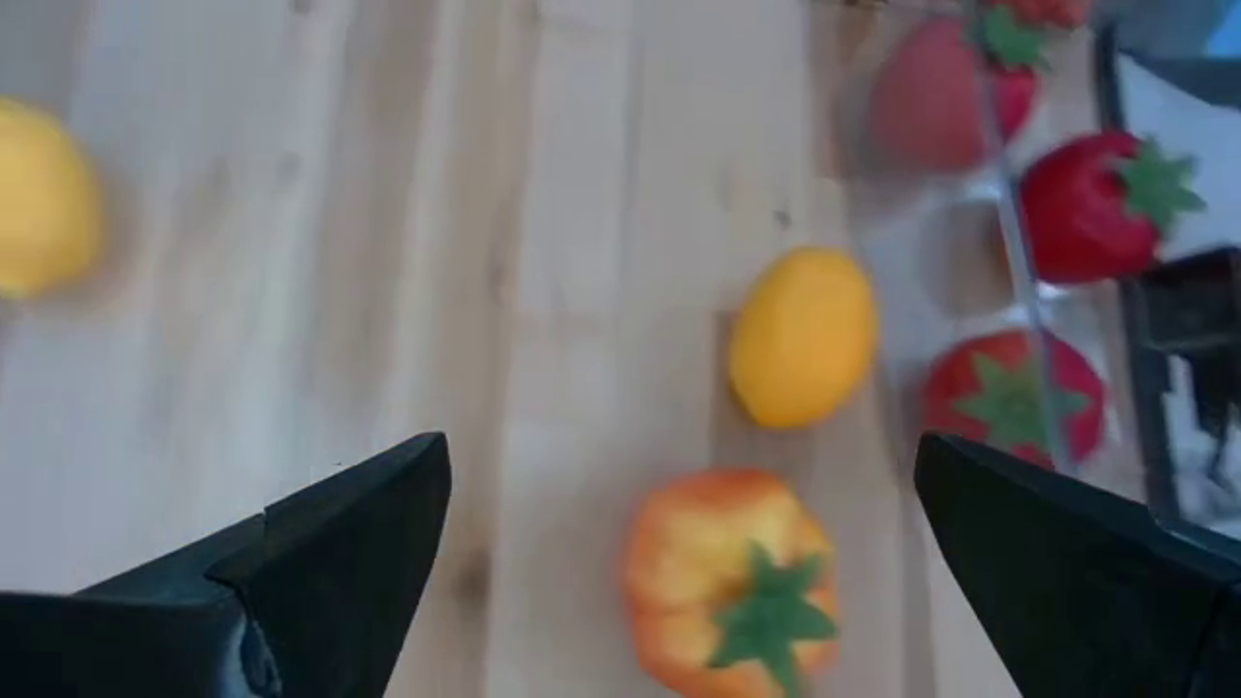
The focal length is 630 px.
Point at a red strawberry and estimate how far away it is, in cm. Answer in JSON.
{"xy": [1106, 192], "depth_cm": 26.3}
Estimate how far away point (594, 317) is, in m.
0.268
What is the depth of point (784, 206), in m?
0.300
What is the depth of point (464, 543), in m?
0.239
